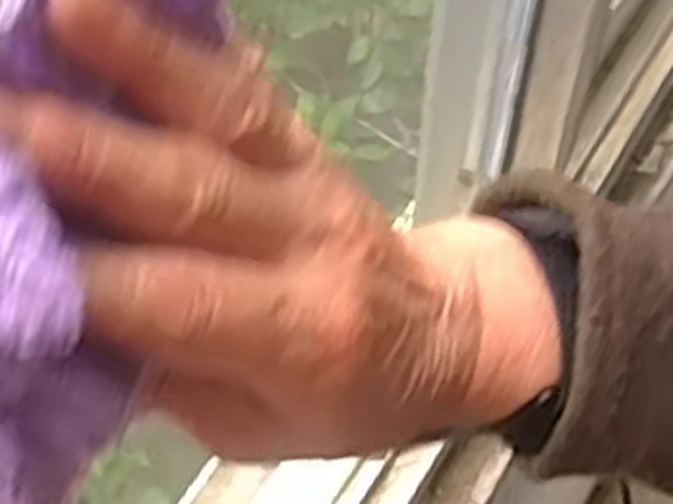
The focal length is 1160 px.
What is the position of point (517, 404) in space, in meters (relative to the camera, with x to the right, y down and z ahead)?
(0.045, 0.038, 0.298)

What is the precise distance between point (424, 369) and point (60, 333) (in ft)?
0.39

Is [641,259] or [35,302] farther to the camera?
[641,259]

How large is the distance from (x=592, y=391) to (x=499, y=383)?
0.072 ft

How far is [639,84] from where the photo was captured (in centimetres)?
78.9

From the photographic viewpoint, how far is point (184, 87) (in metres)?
0.21

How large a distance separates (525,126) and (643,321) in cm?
24.5

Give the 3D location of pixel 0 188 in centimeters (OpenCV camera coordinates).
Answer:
(-5.1, -1.0, 17.5)

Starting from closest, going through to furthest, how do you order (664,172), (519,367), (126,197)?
(126,197), (519,367), (664,172)

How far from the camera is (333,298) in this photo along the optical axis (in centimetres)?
23.0

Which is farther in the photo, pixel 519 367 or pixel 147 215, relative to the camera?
pixel 519 367

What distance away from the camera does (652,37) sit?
815 mm

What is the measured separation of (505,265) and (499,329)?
1.8cm

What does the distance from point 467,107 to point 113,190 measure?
360 mm

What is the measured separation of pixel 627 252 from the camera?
0.30m

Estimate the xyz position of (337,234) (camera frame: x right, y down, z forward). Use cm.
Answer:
(0.0, -0.4, 23.6)

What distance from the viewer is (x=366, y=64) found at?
200.1 cm

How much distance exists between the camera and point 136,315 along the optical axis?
203 mm

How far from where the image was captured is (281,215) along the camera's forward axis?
226mm

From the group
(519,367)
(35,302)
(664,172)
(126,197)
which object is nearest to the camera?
(35,302)

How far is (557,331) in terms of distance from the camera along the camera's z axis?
0.29 metres

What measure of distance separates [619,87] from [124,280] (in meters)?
0.64
